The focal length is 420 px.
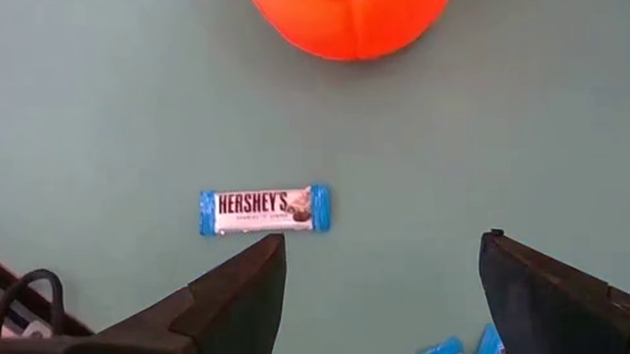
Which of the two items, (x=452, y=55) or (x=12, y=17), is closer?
(x=452, y=55)

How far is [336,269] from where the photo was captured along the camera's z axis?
308 mm

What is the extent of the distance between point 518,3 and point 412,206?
17.8 cm

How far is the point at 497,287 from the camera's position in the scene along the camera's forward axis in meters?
0.09

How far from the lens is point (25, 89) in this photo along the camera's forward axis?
1.169ft

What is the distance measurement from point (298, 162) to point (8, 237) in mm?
236

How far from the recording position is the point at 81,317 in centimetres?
32.7

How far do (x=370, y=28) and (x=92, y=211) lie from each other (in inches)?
10.01

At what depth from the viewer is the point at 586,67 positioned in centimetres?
29.9

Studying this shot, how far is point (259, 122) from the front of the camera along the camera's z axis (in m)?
0.33

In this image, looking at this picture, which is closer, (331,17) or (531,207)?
(331,17)

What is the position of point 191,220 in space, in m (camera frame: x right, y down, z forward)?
(-0.094, 0.034, 0.326)

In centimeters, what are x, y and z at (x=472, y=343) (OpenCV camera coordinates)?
(11.3, 11.9, 29.0)

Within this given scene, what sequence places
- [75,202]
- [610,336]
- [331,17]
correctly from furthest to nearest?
1. [75,202]
2. [331,17]
3. [610,336]

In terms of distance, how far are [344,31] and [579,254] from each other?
0.749 ft

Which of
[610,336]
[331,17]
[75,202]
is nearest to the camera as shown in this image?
[610,336]

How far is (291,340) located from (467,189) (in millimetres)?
170

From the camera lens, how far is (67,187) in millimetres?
342

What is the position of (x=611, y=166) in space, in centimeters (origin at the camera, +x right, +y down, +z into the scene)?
(21.9, -0.8, 29.0)

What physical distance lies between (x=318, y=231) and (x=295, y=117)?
0.09 metres

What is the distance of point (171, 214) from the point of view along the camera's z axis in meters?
0.33

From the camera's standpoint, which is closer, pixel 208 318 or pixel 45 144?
pixel 208 318

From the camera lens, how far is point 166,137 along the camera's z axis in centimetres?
33.6
